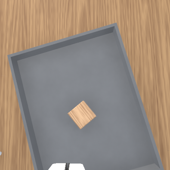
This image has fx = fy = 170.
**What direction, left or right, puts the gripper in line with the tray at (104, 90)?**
Right

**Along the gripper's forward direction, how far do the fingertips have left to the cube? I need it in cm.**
Around 22.1 cm

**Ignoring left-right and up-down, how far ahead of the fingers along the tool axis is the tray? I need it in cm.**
Around 27.3 cm

